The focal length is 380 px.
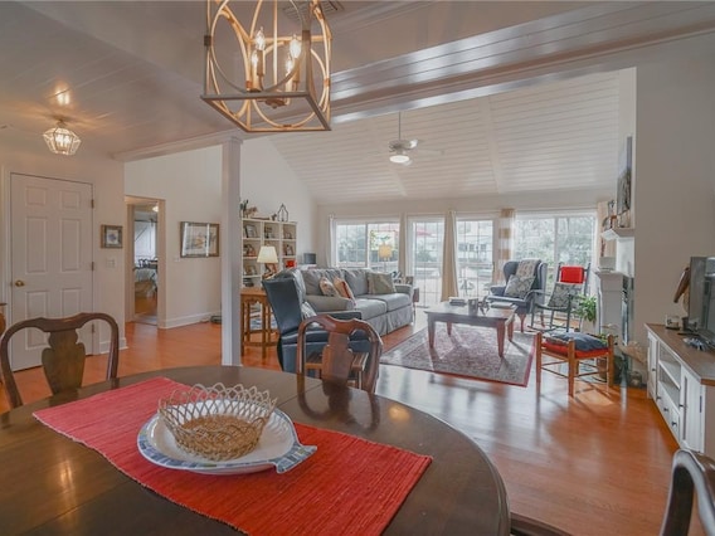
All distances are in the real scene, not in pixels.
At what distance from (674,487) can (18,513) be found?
1.18 metres

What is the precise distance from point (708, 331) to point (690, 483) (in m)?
2.54

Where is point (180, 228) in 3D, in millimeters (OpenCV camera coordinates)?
(-2807, -628, 6034)

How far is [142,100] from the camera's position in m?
2.79

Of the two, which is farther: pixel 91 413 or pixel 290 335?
pixel 290 335

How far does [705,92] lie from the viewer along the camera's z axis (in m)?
3.07

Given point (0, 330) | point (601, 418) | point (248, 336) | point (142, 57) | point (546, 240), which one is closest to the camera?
point (142, 57)

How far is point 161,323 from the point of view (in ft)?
19.2

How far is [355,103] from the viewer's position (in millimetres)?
2742

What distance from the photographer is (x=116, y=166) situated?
14.8ft

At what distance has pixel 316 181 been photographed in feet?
27.8

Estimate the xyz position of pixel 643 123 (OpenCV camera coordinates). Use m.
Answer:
(2.49, -1.25, 3.31)

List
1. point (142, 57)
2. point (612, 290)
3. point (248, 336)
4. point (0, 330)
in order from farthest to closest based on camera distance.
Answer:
point (248, 336), point (612, 290), point (0, 330), point (142, 57)

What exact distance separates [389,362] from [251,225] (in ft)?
14.3

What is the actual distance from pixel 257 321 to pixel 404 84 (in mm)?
4513

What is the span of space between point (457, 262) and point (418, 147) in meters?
2.76

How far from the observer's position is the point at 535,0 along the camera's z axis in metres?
1.79

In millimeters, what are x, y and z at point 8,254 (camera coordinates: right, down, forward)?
(-3349, -126, 3645)

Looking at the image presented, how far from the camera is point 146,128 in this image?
346 cm

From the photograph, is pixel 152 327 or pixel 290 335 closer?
pixel 290 335

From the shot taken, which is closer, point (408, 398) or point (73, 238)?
point (408, 398)

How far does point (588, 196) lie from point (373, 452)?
7.24 m

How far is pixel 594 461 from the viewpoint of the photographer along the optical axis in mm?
2209
